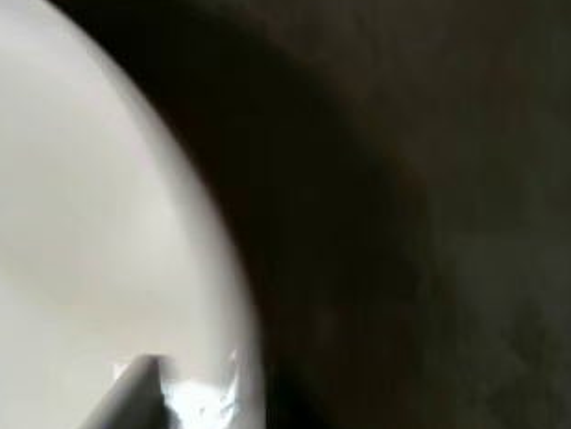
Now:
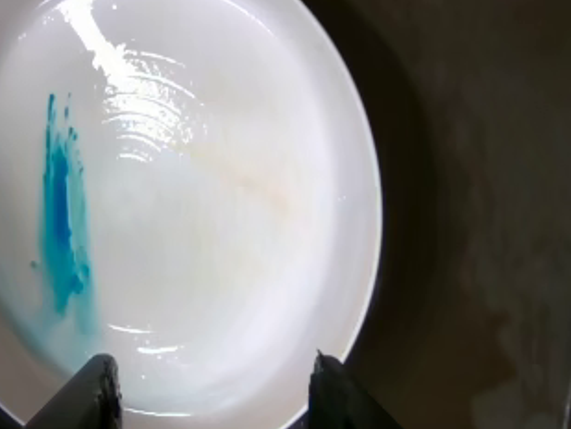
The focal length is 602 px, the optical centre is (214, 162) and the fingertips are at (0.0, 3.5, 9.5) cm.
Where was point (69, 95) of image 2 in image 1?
out of view
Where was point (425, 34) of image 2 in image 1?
[334, 75]
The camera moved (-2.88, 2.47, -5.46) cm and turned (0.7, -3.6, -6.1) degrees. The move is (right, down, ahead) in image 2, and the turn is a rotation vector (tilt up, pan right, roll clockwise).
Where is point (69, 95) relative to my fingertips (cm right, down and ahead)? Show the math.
Match in image 1: out of view, so can't triangulate
Estimated depth ≈ 22.7 cm
Right of the camera = (x - centre x) · depth / focal length = (69 - 214) · 22.7 / 602 = -5.5 cm
Down from the camera = (y - centre y) · depth / focal length = (95 - 162) · 22.7 / 602 = -2.5 cm
Offset = (right, down, depth) - fingertips = (-5.5, -2.5, 22.7) - (0.0, 3.5, 9.5) = (-5.5, -6.0, 13.2) cm
Between the fingers? no
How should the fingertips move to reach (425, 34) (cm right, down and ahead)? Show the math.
Match in image 1: (334, 75)
Lens distortion: small
Corrected for the turn = (334, 75) rotated by (-0.7, 3.6, 6.1) degrees = (382, 97)
Shift in y = 97 - 34 = 63 px
Pixels from centre = 97 - 162 = -65 px
Depth = (focal length · move down - pixels from centre · move ahead) / shift = (602 · 2.47 - (-65) · (-5.46)) / 63 = (1486.94 - 354.9) / 63 = 1132.04 / 63 = 18.0 cm
Right of the camera = (x - centre x) · depth / focal length = (425 - 214) · 18.0 / 602 = 6.3 cm
Down from the camera = (y - centre y) · depth / focal length = (34 - 162) · 18.0 / 602 = -3.8 cm
Offset = (right, down, depth) - fingertips = (6.3, -3.8, 18.0) - (0.0, 3.5, 9.5) = (6.3, -7.3, 8.5) cm
Between the fingers? no
